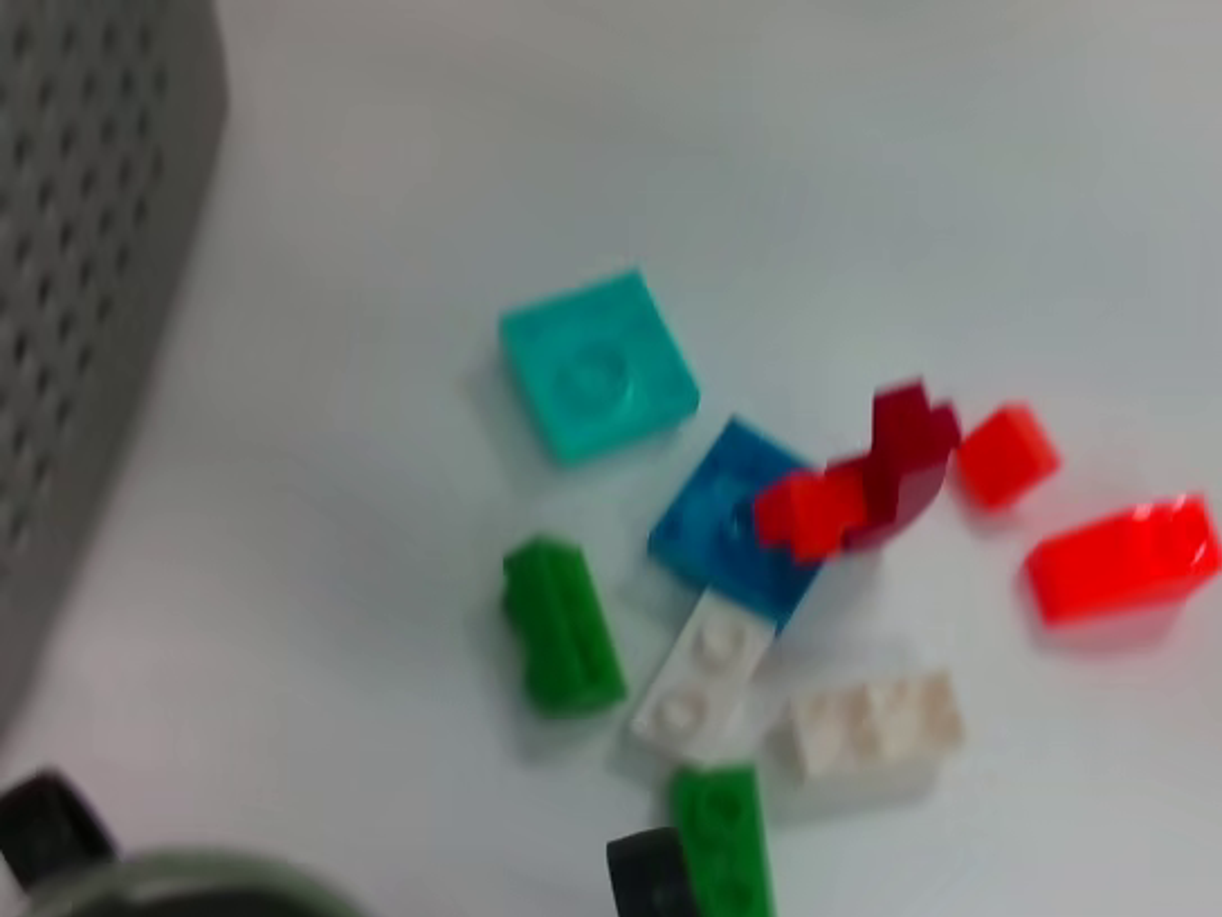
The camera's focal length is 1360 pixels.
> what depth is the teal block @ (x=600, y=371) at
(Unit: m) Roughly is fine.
approx. 0.28 m
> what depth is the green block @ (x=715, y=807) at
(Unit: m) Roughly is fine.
approx. 0.25 m
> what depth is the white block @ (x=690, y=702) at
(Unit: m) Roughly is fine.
approx. 0.25 m
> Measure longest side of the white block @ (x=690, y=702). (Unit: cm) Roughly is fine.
approx. 3 cm
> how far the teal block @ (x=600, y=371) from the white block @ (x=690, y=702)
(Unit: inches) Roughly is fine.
approx. 3 in
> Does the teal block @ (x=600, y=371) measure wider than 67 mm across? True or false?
false
